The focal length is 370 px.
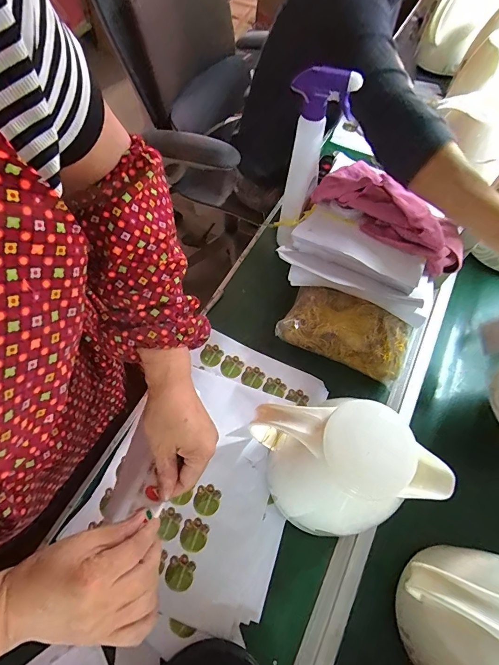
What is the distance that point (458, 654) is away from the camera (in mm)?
332

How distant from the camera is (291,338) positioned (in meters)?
0.555

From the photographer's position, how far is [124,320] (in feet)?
1.150

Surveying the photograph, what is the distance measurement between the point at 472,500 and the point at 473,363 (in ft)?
0.816

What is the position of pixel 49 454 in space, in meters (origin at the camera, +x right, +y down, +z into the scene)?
(-0.202, 0.124, 0.370)

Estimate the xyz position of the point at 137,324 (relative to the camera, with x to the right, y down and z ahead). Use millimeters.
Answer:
(-107, -8, 348)

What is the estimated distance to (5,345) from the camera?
8.90 inches

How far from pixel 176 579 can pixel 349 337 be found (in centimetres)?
37.9

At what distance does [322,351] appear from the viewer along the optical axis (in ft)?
1.806

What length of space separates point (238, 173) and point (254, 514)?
0.739 meters

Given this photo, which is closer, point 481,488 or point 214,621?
point 214,621

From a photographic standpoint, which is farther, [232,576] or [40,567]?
[232,576]

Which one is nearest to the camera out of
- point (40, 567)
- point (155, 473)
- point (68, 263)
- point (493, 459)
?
point (68, 263)

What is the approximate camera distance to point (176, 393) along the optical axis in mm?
358

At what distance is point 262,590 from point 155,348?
1.063 ft

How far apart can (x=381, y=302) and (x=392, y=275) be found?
0.050 metres

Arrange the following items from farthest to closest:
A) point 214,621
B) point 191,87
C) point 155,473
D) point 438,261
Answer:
point 191,87, point 438,261, point 214,621, point 155,473

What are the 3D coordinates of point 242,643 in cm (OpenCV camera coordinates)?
(-0.8, 35.4, 41.7)

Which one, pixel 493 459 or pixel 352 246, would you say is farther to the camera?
pixel 493 459

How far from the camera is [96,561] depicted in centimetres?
29.9

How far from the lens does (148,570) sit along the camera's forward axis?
329mm

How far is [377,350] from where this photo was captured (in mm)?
520

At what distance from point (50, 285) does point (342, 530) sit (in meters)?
0.352
